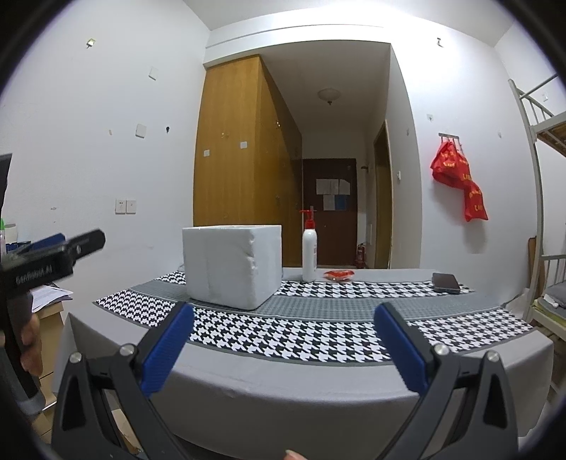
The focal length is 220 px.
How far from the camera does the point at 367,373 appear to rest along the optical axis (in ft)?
0.681

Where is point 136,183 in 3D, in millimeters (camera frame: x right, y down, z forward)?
(-959, -371, 1143)

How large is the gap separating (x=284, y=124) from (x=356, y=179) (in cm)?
189.9

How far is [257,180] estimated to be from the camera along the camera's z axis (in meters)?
1.727

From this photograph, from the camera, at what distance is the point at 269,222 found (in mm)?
2096

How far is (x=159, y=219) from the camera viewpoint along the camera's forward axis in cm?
139.5

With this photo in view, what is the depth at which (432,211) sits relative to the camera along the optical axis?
4.140 ft

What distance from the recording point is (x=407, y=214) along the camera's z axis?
1606 mm

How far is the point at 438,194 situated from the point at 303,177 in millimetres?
3045

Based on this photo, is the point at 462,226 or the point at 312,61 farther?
the point at 312,61

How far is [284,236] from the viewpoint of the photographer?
2.766 meters

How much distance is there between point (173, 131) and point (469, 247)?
248.5 centimetres

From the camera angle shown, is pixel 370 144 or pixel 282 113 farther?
pixel 370 144

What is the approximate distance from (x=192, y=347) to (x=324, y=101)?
125.72 inches

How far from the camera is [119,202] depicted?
3.341 ft

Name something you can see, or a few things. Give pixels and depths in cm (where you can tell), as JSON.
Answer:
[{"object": "white pump bottle", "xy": [309, 248], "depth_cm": 58.5}, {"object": "bunk bed", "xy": [539, 184]}, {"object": "dark phone", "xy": [446, 282], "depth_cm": 45.8}]

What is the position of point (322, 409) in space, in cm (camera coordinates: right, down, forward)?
(4.0, 17.3, 16.9)

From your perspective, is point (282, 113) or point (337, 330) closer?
point (337, 330)
